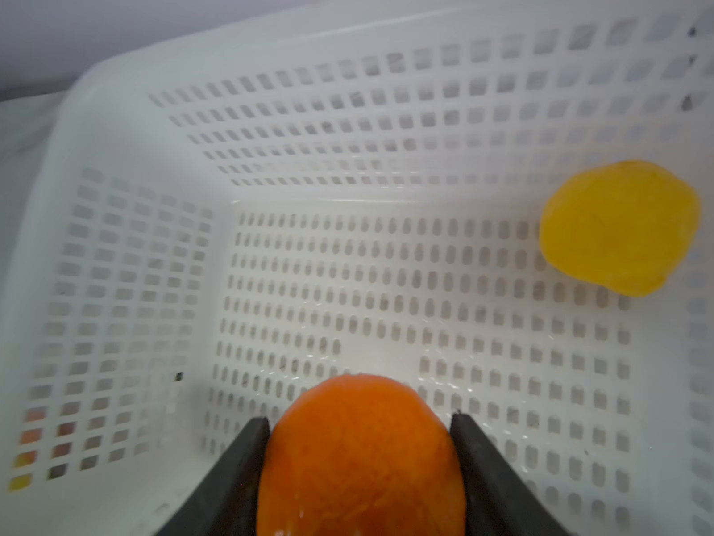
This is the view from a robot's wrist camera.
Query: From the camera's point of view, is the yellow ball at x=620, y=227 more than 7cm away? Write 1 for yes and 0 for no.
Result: 1
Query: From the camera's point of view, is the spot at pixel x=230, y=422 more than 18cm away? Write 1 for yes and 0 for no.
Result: 1
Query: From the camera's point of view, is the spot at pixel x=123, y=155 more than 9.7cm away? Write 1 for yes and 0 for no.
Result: 1
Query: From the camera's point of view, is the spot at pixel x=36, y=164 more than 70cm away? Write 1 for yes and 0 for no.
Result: 0
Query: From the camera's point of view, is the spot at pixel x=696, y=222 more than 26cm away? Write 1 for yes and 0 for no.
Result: 0
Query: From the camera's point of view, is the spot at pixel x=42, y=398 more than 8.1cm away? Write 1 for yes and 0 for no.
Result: 1
